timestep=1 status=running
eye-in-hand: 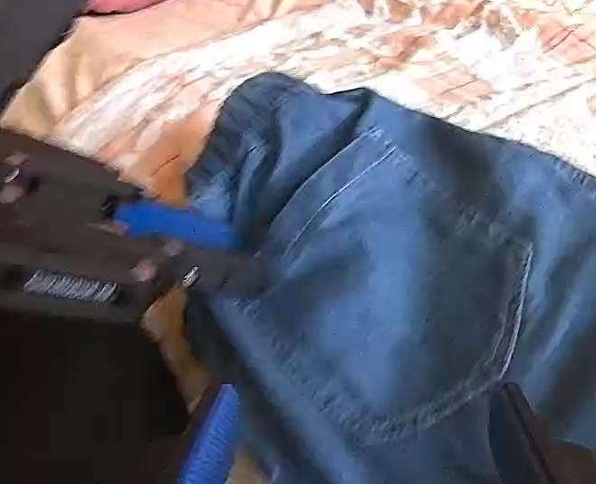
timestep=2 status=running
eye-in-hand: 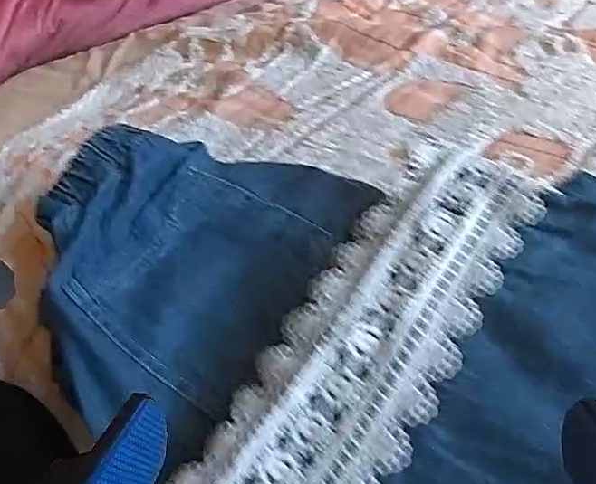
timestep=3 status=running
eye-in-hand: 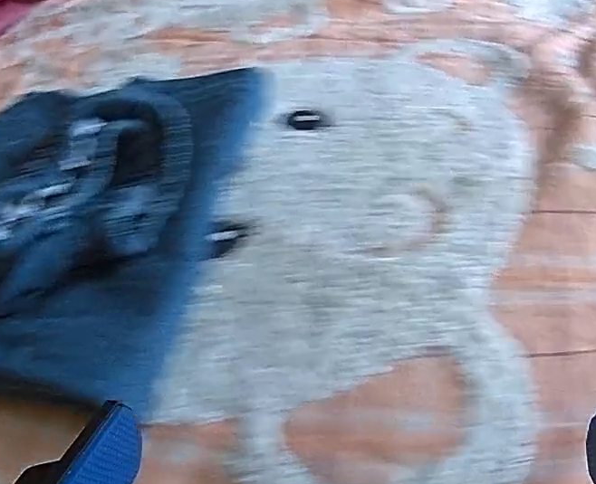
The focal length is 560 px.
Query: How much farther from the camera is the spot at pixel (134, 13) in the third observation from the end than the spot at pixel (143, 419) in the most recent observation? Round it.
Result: 43 cm.
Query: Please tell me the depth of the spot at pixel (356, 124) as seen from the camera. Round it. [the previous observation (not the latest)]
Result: 36 cm.
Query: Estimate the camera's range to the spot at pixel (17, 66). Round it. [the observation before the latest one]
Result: 62 cm.
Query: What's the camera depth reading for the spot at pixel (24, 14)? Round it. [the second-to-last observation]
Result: 57 cm.
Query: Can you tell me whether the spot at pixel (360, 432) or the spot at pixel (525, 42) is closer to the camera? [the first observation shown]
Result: The spot at pixel (360, 432).
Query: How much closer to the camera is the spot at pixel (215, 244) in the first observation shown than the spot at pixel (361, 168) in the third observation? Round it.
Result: 4 cm.
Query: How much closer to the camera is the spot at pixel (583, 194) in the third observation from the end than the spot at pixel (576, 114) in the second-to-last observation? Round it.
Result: 10 cm.
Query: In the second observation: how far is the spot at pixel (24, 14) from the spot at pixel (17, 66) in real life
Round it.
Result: 7 cm.
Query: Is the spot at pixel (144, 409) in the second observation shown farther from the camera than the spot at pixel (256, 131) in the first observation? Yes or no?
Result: No.
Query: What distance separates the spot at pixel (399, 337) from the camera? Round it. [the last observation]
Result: 20 cm.
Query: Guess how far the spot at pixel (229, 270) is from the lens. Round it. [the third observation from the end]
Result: 22 cm.
